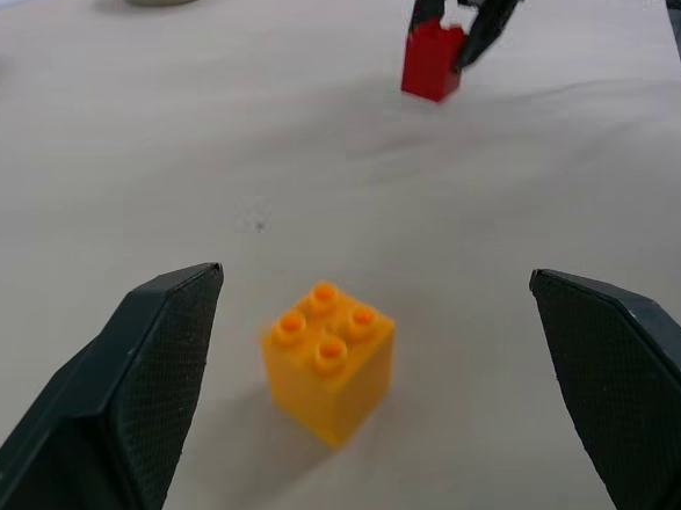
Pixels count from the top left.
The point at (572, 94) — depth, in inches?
The depth is 14.1 in.
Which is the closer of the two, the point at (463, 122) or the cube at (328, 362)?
The cube at (328, 362), it seems.
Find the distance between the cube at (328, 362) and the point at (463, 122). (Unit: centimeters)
The distance is about 24.7 cm.
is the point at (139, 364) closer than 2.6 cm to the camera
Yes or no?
no
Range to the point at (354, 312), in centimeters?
15.0 cm or so.
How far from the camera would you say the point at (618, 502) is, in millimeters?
Close to 70 mm.
